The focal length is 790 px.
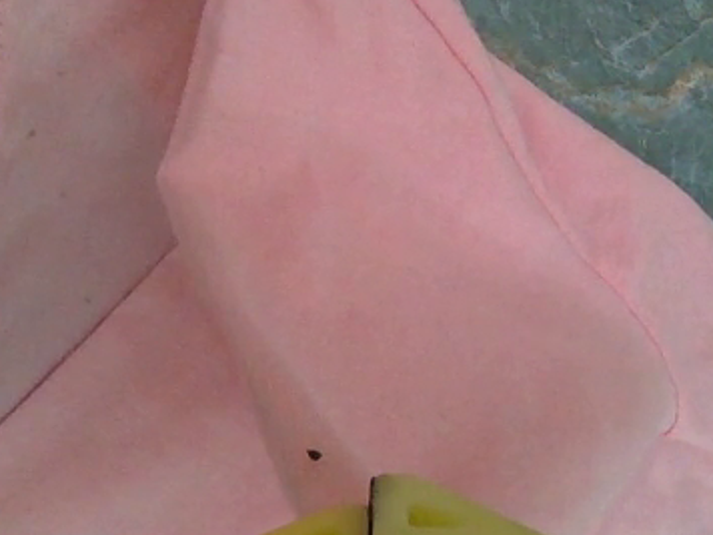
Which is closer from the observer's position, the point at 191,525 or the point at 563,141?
the point at 191,525

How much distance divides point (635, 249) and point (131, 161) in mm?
154

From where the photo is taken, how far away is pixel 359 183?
193mm

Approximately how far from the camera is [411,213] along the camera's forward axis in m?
0.201

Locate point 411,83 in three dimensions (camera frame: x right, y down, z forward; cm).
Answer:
(1.4, -4.5, 19.2)

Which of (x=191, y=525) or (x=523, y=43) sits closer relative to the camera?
(x=191, y=525)

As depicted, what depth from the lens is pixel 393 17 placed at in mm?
187

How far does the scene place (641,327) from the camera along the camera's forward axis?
0.816 feet

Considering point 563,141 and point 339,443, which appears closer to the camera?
point 339,443

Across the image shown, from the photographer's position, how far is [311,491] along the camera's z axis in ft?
0.669

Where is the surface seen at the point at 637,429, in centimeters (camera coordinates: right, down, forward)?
(8.8, 5.1, 24.7)

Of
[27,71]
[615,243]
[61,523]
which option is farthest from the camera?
[615,243]

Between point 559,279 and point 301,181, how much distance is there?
84 millimetres

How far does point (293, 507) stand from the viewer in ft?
0.680

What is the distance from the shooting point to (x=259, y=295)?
190 millimetres

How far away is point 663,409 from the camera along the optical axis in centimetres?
25.4

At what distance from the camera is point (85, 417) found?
18.5cm

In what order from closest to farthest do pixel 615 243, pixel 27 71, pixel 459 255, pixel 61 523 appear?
pixel 27 71, pixel 61 523, pixel 459 255, pixel 615 243

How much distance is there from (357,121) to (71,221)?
70mm

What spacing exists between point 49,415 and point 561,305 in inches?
5.47

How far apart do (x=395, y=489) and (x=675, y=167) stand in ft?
0.687

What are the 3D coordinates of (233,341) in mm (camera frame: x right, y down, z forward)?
(-30, 18, 194)

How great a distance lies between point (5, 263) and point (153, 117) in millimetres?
46
